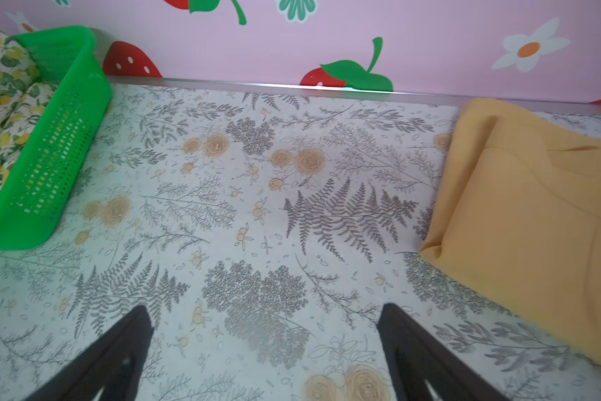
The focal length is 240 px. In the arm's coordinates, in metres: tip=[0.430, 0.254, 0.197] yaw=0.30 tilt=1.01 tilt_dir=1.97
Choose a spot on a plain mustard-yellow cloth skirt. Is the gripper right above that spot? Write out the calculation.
Plain mustard-yellow cloth skirt: at (524, 205)
Where the gripper would land: (294, 332)
Gap right in the image: about 0.239 m
Gap up in the image: about 0.103 m
Image right, in the arm's axes = (cos(yaw), sin(yaw)) = (cos(0.30), sin(0.30)) = (0.955, 0.296)
Image up, in the arm's axes = (-sin(yaw), cos(yaw)) = (-0.296, 0.955)
Move = gap right * image right + gap up * image up = 0.239 * (0.955, 0.296) + 0.103 * (-0.296, 0.955) = (0.198, 0.169) m
Goal = tip + move = (0.430, 0.254) + (0.198, 0.169) = (0.628, 0.423) m
Length of the move = sqrt(0.198^2 + 0.169^2) = 0.260 m
Lined up (within 0.02 m)? 0.260 >= 0.02, so no
